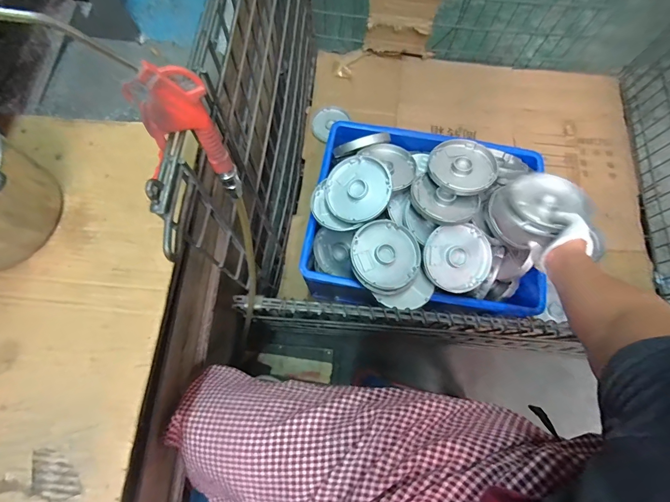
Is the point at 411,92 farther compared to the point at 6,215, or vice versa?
the point at 411,92

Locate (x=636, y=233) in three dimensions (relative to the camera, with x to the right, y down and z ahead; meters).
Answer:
(0.973, -0.057, 1.099)

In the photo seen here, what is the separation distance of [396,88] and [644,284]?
101.6 centimetres

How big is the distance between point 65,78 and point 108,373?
37.5cm

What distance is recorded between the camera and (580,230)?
538 mm

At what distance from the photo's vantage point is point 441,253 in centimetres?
69.4

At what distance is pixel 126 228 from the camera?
0.365 meters

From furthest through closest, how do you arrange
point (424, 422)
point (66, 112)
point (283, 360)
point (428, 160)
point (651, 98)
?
point (651, 98) → point (283, 360) → point (428, 160) → point (66, 112) → point (424, 422)

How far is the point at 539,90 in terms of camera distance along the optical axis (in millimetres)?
1172

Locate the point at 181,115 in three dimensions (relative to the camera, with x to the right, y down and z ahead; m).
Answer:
(-0.132, -0.116, 0.292)

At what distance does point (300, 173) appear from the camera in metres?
1.145

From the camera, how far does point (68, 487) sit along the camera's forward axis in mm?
295

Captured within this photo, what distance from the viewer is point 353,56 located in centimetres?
121.1

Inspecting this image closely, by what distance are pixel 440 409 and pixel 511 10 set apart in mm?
1222

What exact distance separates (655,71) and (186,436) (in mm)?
1688

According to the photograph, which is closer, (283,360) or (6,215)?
(6,215)

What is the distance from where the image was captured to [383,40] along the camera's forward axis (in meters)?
1.166

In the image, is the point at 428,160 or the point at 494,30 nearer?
the point at 428,160

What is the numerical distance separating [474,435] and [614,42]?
146.7 cm

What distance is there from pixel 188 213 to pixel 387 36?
3.641ft

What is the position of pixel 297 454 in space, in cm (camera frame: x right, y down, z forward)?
(-4.3, 23.2, 38.8)

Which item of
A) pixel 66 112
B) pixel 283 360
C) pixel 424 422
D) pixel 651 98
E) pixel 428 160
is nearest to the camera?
pixel 424 422

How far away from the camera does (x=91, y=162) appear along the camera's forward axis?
390 millimetres
